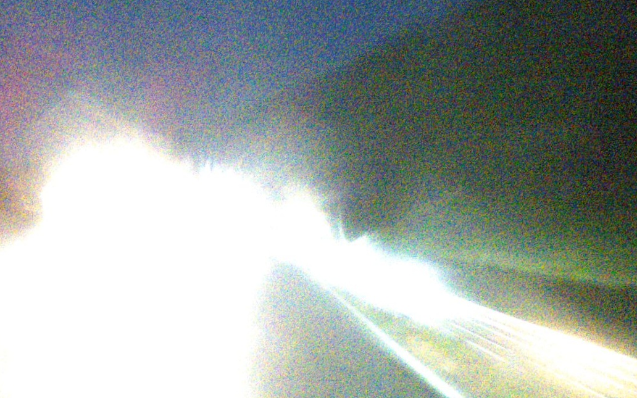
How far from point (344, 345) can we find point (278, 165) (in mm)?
65581

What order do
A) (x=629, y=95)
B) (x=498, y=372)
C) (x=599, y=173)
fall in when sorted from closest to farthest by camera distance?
(x=498, y=372)
(x=629, y=95)
(x=599, y=173)

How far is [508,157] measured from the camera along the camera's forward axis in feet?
99.4

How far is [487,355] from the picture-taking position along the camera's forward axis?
37.3 ft

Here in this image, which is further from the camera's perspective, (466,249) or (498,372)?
(466,249)

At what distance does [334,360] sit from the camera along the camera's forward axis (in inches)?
469

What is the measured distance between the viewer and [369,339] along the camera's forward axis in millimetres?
14270

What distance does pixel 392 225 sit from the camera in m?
46.2

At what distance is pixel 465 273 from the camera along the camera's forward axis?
22.7 metres

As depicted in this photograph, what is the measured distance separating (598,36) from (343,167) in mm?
53453

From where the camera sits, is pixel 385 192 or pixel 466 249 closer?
pixel 466 249

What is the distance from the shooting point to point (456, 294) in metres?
20.2

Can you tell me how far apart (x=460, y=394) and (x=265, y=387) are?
189 centimetres

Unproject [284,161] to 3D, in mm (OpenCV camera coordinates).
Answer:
(-2722, -2810, 78818)

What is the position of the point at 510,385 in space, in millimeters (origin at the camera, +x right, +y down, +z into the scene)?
(1734, 1607, 9017)

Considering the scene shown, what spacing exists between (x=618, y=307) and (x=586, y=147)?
9241mm

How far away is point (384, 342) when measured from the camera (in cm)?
1406

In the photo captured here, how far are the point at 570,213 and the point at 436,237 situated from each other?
37.7ft

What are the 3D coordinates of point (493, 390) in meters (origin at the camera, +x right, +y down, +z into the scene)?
(1.65, 1.73, 9.42)

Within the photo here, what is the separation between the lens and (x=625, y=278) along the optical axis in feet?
44.3

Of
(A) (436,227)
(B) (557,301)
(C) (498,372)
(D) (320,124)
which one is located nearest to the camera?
(C) (498,372)

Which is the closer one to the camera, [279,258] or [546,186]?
[546,186]

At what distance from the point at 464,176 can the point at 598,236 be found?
17346 millimetres
